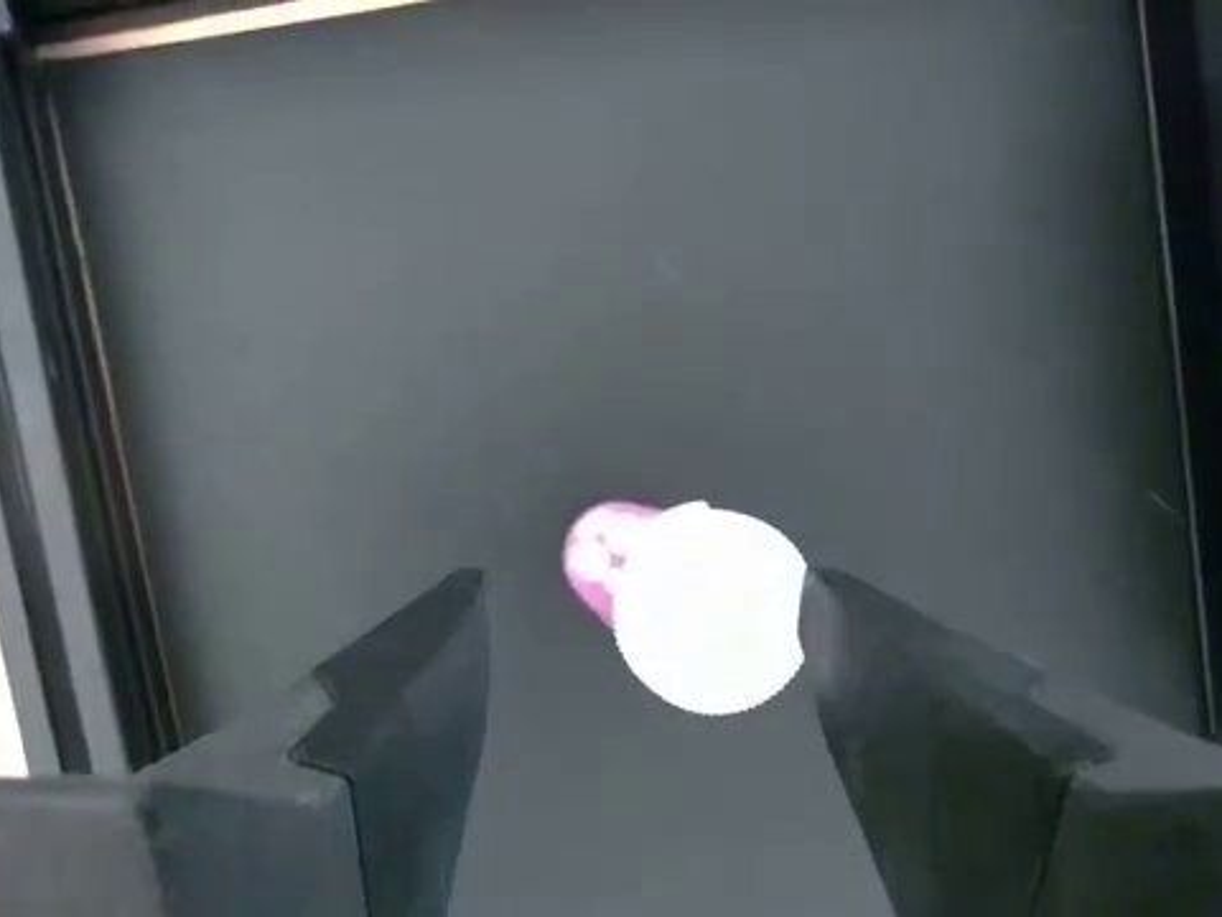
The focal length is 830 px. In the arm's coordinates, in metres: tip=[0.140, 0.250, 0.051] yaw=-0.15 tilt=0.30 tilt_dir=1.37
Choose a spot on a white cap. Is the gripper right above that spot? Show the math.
White cap: at (744, 648)
Where the gripper would land: (642, 610)
Error right in the picture ~ 0.011 m
Error up in the picture ~ -0.002 m
Picture right, in the arm's axes = (cos(yaw), sin(yaw)) = (cos(-0.15), sin(-0.15)) = (0.989, -0.149)
Picture up, in the arm's axes = (-sin(yaw), cos(yaw)) = (0.149, 0.989)
Move = error right * picture right + error up * picture up = 0.011 * (0.989, -0.149) + (-0.002) * (0.149, 0.989) = (0.011, -0.004) m
Target = tip + move = (0.140, 0.250) + (0.011, -0.004) = (0.151, 0.246) m
Distance to move = sqrt(0.011**2 + (-0.004)**2) = 0.012 m
Lined up (within 0.02 m)? 0.012 < 0.02, so yes
